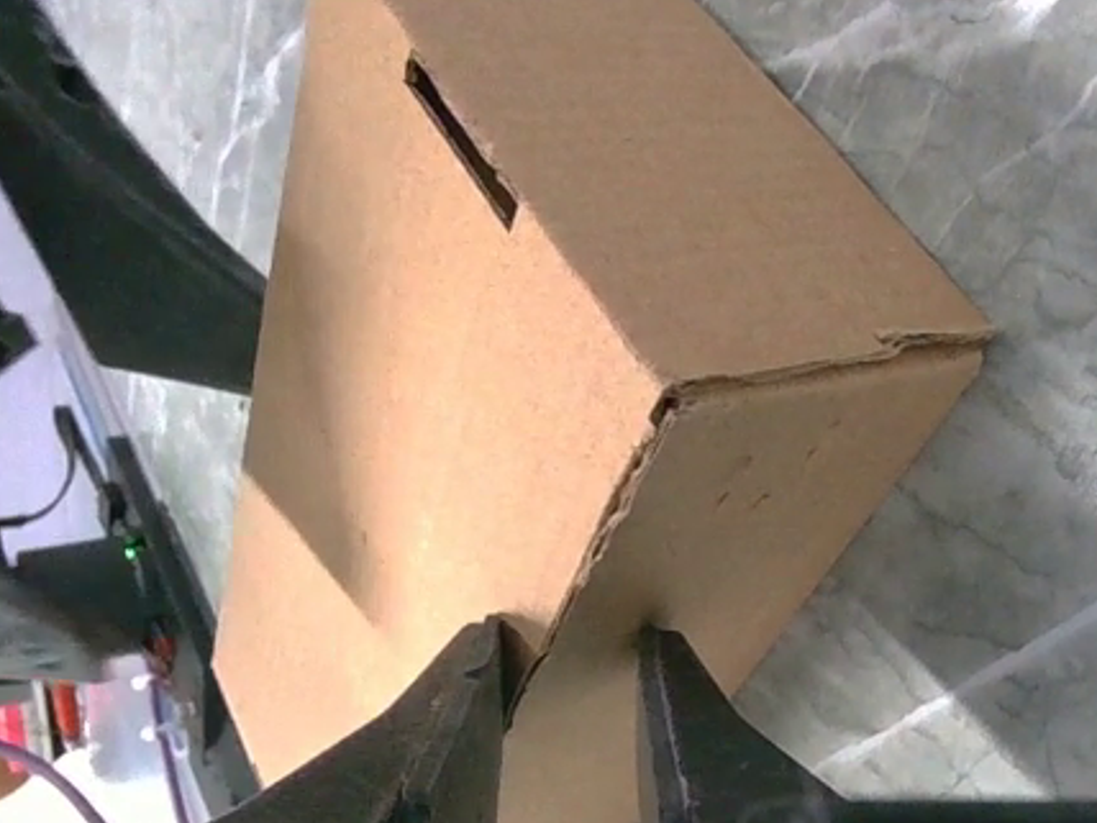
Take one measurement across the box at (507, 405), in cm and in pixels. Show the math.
Physical span ≈ 9.9 cm
Opposite edges: (280, 232), (788, 619)
Apparent span = √((788 - 280)² + (619 - 232)²) = 639 px
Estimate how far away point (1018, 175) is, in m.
0.13
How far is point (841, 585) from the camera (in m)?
0.16
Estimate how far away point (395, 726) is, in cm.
10.4
